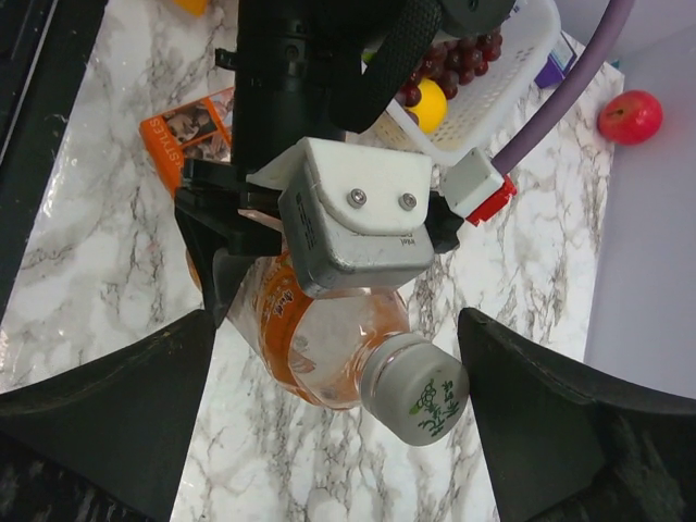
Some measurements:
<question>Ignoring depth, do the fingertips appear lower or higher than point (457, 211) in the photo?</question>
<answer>lower</answer>
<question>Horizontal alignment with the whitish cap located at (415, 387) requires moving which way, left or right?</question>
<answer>right</answer>
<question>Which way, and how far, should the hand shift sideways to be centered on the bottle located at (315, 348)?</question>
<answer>7 mm left</answer>
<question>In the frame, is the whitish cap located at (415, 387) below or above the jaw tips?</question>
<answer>below</answer>
